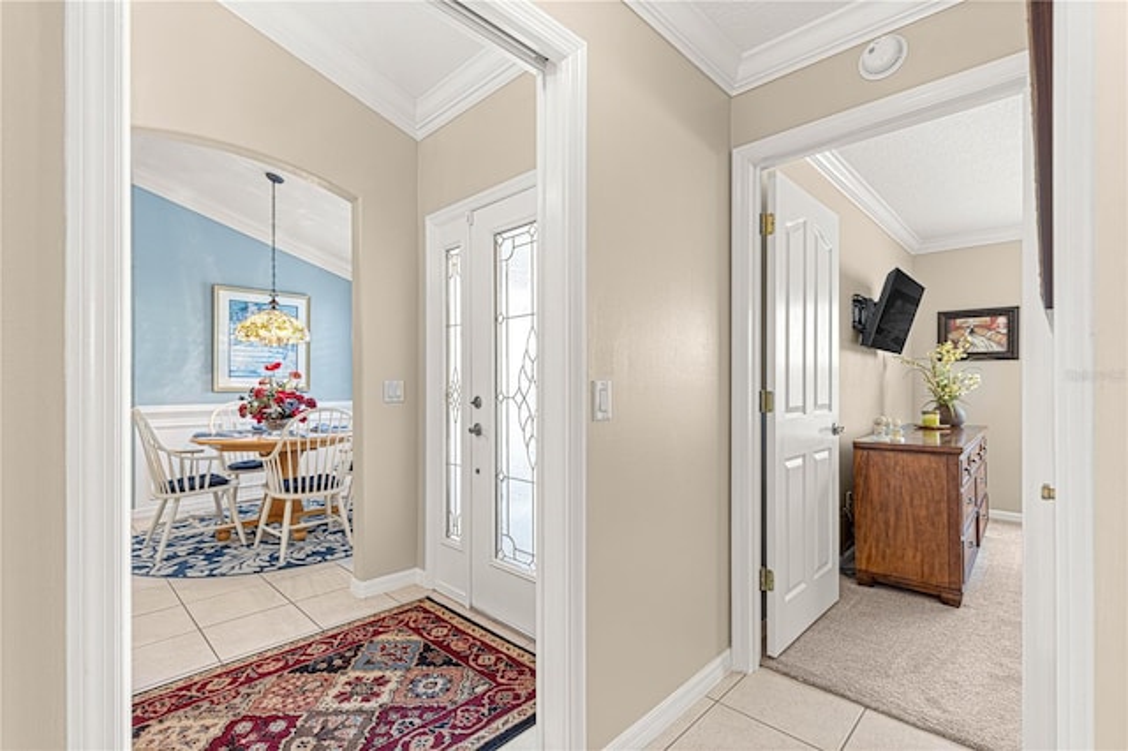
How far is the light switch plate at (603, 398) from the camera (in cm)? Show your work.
Edges: (602, 380), (602, 421)
Physical size ≈ 13.1 cm
Size in pixels = 421 - 380 = 41 px
Focal length ≈ 520 px
Depth = focal length · physical size / size in pixels = 520 · 13.1 / 41 = 166.1 cm
